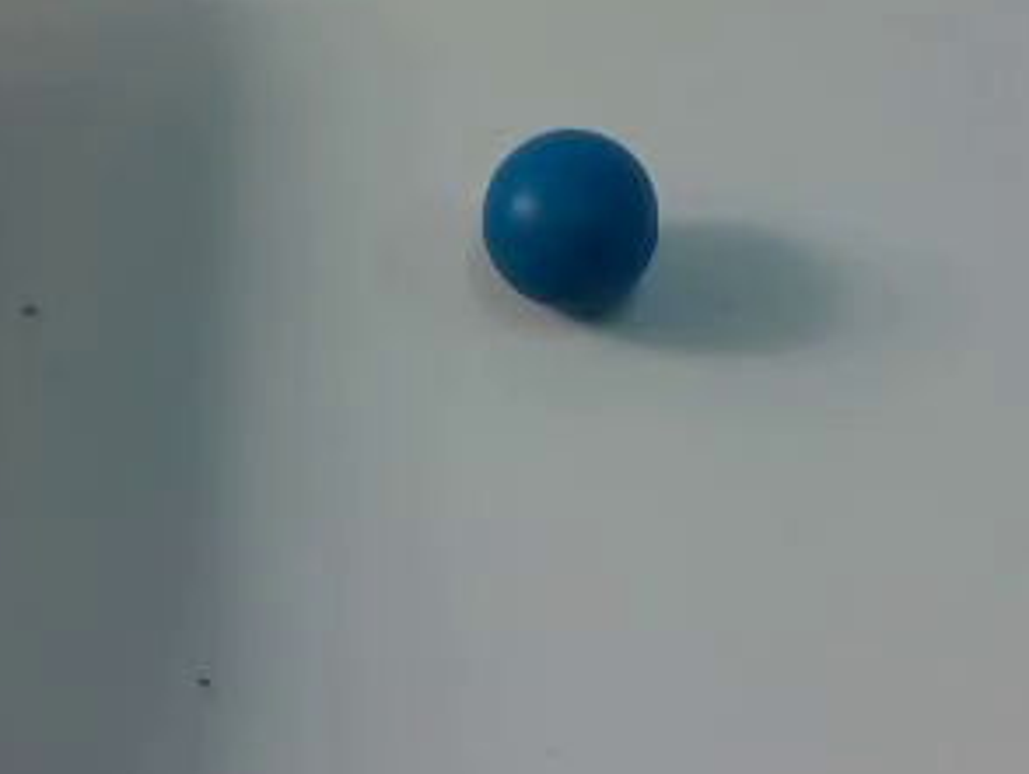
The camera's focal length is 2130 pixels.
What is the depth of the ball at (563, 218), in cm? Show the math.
True span ≈ 4.3 cm
Edges: (485, 192), (657, 250)
Span in the image = sqrt((657 - 485)^2 + (250 - 192)^2) = 182 px
Distance from the camera = focal length * true span / span in the image = 2130 * 4.3 / 182 = 50.3 cm
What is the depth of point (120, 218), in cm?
55.1
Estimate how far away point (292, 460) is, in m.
0.498
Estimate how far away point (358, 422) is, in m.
0.505
